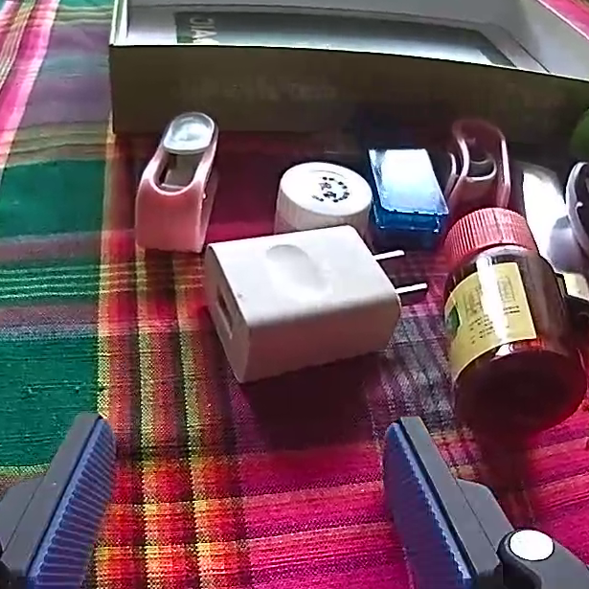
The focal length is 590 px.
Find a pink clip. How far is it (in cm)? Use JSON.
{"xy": [177, 186], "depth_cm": 16.4}
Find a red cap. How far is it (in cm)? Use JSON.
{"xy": [486, 229], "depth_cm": 14.7}
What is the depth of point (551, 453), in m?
0.129
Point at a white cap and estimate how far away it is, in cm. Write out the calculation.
Position in the image: (321, 194)
Opposite edges: (278, 196), (371, 200)
Apparent size = sqrt((371 - 278)^2 + (200 - 196)^2) = 93 px
True size: about 2.7 cm
Depth = focal length * true size / apparent size = 590 * 2.7 / 93 = 17.1 cm
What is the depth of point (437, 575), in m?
0.080
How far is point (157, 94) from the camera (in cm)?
19.8
